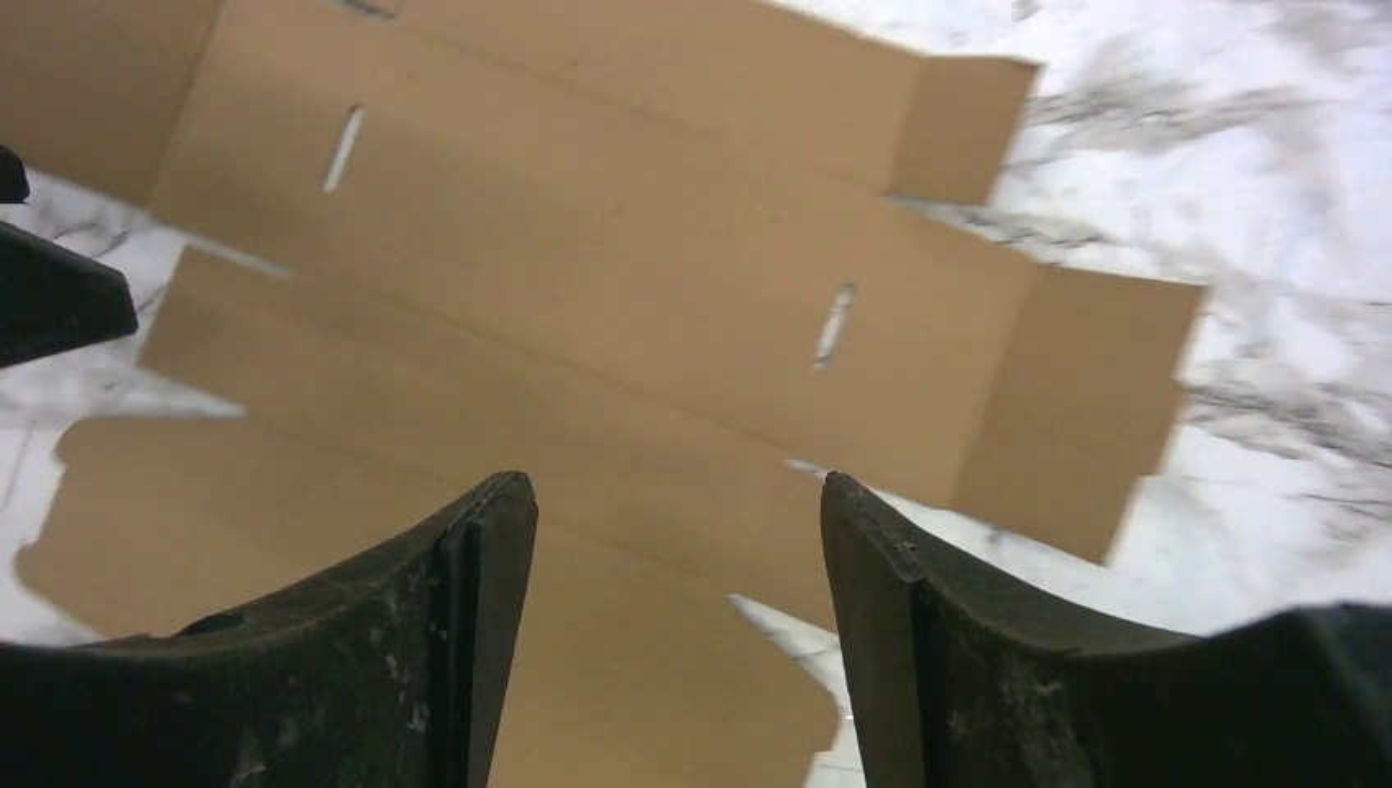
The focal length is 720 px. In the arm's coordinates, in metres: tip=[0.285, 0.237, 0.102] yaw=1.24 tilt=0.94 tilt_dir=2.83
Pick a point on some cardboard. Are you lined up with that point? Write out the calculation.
Cardboard: at (210, 509)
Spot straight below the gripper: (691, 473)
Offset right in the picture ≈ -0.162 m
Offset up in the picture ≈ -0.011 m
Picture right, in the arm's axes = (cos(yaw), sin(yaw)) = (cos(1.24), sin(1.24)) = (0.325, 0.946)
Picture up, in the arm's axes = (-sin(yaw), cos(yaw)) = (-0.946, 0.325)
Move = offset right × picture right + offset up × picture up = -0.162 × (0.325, 0.946) + (-0.011) × (-0.946, 0.325) = (-0.042, -0.157) m
Target = tip + move = (0.285, 0.237) + (-0.042, -0.157) = (0.243, 0.080) m
Distance to move = √((-0.042)² + (-0.157)²) = 0.163 m
Lined up (within 0.02 m)? 0.163 ≥ 0.02, so no
